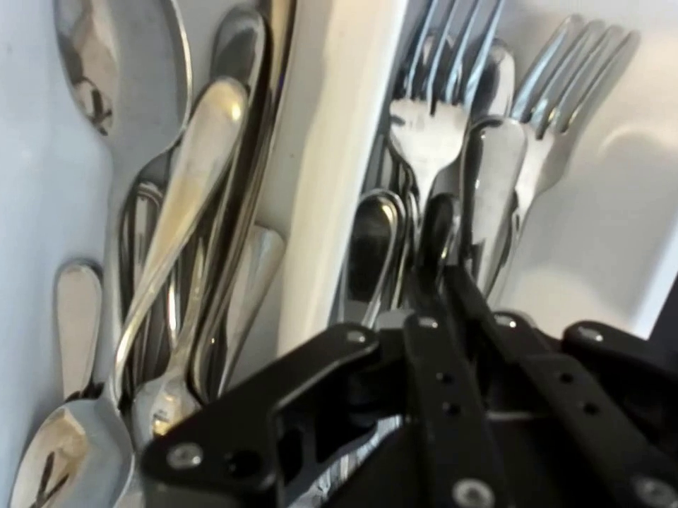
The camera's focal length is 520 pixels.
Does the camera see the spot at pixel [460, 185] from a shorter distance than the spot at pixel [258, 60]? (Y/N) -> N
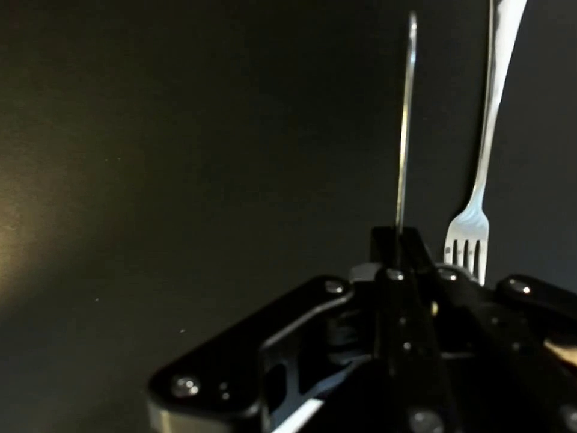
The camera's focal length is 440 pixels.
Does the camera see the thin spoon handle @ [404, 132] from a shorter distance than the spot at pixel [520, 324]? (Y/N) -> N
